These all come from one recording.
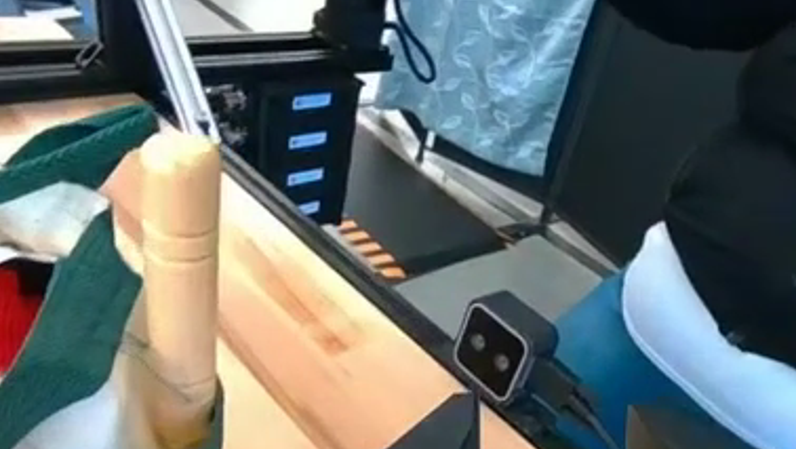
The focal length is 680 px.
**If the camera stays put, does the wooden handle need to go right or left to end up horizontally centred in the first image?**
Right

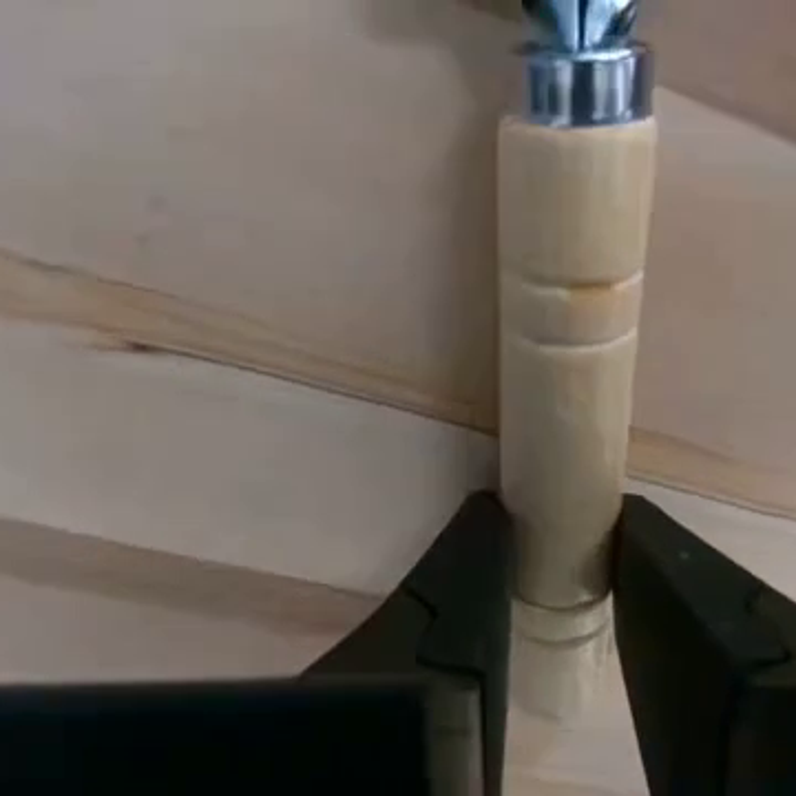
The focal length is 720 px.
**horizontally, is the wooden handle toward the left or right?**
Right

